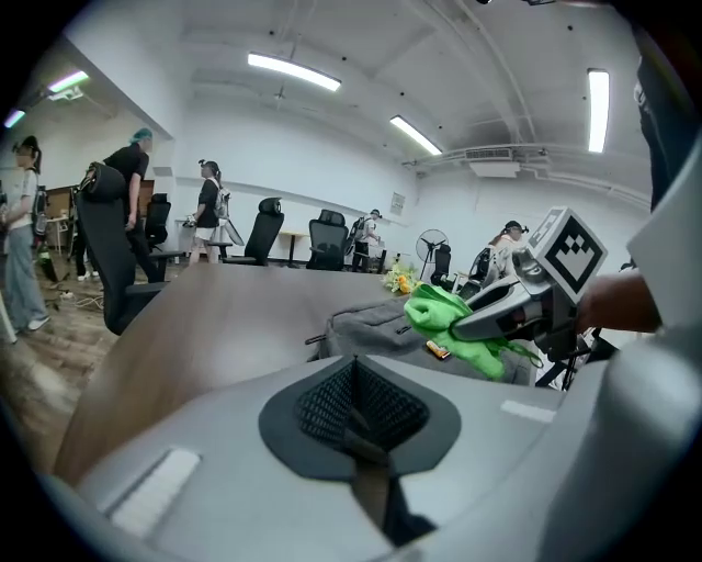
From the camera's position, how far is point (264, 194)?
8.879 feet

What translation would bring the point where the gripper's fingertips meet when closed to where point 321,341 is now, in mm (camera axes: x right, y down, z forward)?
(-52, 43, 120)

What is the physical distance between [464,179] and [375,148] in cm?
221.3

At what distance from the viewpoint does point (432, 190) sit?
3866 mm

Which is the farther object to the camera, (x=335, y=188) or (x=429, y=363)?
(x=335, y=188)

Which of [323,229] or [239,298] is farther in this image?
[323,229]

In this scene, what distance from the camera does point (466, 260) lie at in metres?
3.194

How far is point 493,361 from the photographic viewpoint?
138 millimetres

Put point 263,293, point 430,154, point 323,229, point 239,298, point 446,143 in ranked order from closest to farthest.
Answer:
1. point 239,298
2. point 263,293
3. point 323,229
4. point 446,143
5. point 430,154

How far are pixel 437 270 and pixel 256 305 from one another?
10.609 ft

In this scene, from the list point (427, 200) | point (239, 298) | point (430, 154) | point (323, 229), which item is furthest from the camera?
point (427, 200)

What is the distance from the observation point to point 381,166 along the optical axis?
11.461ft

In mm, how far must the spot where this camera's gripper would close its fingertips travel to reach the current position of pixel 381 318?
214

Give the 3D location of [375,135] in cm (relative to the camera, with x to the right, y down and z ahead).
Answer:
(50.0, -297.7, 285.4)

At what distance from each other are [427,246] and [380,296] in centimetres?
335.2

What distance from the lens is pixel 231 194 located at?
2.424 metres

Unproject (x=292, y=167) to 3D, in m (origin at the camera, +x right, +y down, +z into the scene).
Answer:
(-1.124, -2.057, 2.692)

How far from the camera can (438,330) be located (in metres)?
0.187

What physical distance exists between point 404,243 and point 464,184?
7.245 ft

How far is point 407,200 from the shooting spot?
419.4 centimetres

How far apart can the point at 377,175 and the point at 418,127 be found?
1.384 meters

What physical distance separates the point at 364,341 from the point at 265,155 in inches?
138.03

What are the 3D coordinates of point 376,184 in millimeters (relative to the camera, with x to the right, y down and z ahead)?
(590, -2179, 3624)

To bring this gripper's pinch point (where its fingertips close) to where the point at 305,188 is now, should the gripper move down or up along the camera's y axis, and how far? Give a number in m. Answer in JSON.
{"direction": "up", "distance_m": 1.785}

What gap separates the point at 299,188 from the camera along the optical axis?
2913mm

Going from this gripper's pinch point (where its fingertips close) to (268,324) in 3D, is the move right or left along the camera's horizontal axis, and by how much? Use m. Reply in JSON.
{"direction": "left", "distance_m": 0.172}
